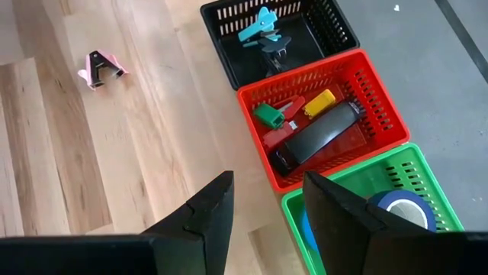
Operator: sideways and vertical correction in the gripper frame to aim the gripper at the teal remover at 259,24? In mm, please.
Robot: It's 2 millimetres right and 79 millimetres up in the gripper's frame.
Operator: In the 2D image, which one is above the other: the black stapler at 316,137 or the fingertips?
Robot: In the 2D image, the black stapler at 316,137 is above the fingertips.
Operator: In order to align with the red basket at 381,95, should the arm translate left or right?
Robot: Should be right.
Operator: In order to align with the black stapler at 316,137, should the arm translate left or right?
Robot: Should be right.
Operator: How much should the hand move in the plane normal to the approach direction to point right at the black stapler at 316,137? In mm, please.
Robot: Shift 57 millimetres right and 31 millimetres down.
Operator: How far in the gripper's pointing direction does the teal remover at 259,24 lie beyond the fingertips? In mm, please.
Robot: That'd be 228 millimetres.
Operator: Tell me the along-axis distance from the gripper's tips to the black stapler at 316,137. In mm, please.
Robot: 135 millimetres along the approach axis.
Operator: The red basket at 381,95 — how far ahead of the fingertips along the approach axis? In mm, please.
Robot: Approximately 168 millimetres.
